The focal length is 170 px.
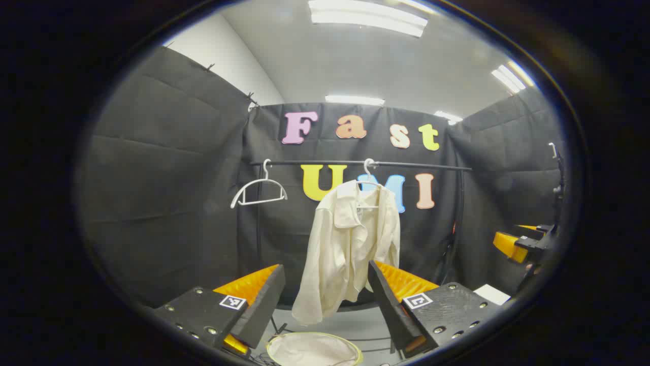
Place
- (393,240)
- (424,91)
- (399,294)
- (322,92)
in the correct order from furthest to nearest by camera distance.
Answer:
(322,92) → (424,91) → (393,240) → (399,294)

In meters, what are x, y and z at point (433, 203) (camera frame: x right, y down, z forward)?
(0.873, 0.156, 1.079)

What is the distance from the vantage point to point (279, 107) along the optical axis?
1286 mm

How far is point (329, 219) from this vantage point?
494mm

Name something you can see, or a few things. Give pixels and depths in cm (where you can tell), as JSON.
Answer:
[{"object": "empty hanger", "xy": [259, 191]}, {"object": "rail", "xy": [416, 165], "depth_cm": 57.8}, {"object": "cream shirt", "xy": [350, 243], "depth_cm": 53.2}, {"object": "white hanger", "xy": [369, 176]}, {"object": "laundry hamper", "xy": [312, 348]}]

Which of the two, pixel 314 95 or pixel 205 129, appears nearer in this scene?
pixel 205 129

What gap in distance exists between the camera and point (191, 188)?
2.505 ft

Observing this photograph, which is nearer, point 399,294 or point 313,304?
point 399,294

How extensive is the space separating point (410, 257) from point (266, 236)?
118.2 cm

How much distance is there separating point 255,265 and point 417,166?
1.388 metres

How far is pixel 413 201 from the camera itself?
1.092 m

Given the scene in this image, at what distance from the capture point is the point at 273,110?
128.6cm

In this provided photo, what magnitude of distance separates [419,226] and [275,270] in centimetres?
127.3

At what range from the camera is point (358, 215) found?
597 millimetres

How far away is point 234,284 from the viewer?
0.089m

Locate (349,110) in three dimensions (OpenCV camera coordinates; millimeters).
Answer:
(208, -736, 1230)

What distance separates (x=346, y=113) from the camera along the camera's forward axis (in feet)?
4.033

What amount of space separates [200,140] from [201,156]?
0.128 meters
